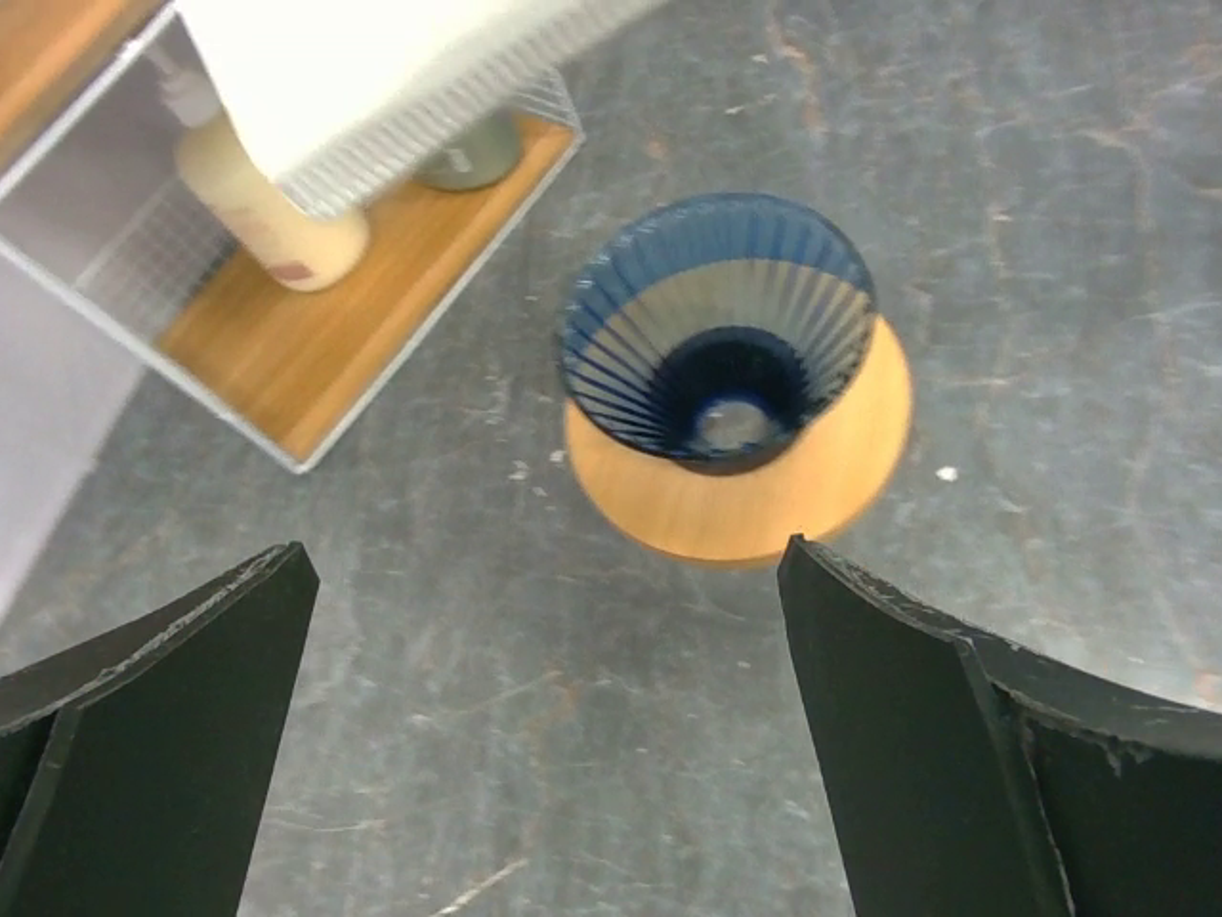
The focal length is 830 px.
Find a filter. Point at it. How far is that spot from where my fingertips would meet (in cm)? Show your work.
Where the fingertips would meet: at (545, 564), depth ≈ 14.9 cm
Filter: at (718, 314), depth ≈ 30.0 cm
Ahead = object depth - fingertip depth = 30.0 - 14.9 = 15.1 cm
Right of the fingertips ≈ 6.1 cm
Down from the fingertips ≈ -7.2 cm
Total distance = √(ahead² + right² + down²) = √(15.1² + 6.1² + (-7.2)²) = 17.8 cm
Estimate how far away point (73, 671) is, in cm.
8.8
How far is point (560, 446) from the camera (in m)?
0.48
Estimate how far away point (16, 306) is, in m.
0.54
